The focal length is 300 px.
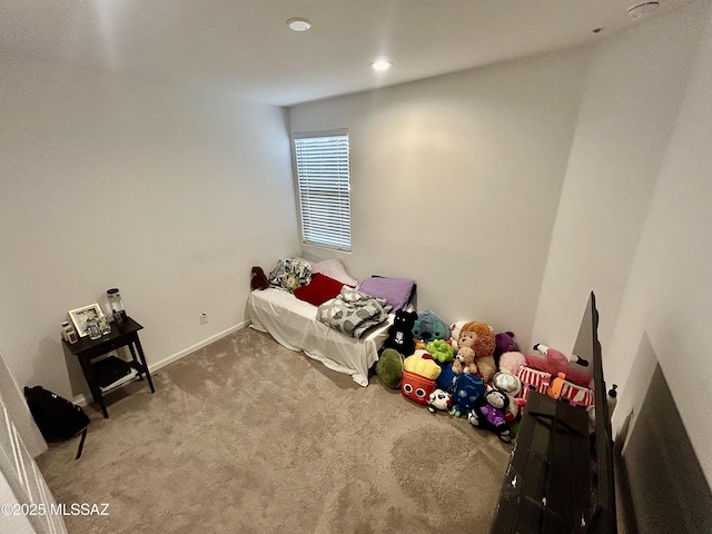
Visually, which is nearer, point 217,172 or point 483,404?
point 483,404

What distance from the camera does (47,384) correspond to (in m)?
2.14

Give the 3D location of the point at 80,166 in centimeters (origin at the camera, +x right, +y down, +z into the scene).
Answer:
(-194, -71, 209)

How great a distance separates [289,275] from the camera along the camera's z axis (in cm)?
338

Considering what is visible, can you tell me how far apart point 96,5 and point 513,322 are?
9.99 ft

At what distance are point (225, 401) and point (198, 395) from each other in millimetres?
251

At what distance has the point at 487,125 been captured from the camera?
2.20 metres

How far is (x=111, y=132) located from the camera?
86.0 inches

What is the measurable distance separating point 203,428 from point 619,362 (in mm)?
2724

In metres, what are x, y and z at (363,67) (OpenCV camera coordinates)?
(0.05, -1.38, 2.04)

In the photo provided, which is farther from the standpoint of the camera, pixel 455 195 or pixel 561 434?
pixel 455 195

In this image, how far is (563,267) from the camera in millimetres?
2037

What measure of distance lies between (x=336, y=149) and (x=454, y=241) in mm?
1599

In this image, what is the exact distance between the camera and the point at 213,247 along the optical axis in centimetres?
298

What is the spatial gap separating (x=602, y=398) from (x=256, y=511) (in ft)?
5.69

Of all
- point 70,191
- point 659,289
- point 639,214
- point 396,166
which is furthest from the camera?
point 396,166

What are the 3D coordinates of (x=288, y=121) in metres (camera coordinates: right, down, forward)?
(-0.78, -1.68, 3.44)

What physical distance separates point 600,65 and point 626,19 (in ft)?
0.90

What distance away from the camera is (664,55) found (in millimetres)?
1406

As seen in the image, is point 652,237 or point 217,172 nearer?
point 652,237

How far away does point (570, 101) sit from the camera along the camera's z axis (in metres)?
1.86

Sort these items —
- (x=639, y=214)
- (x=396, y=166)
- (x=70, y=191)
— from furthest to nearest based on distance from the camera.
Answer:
(x=396, y=166) > (x=70, y=191) > (x=639, y=214)

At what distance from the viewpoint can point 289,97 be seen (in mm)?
2900
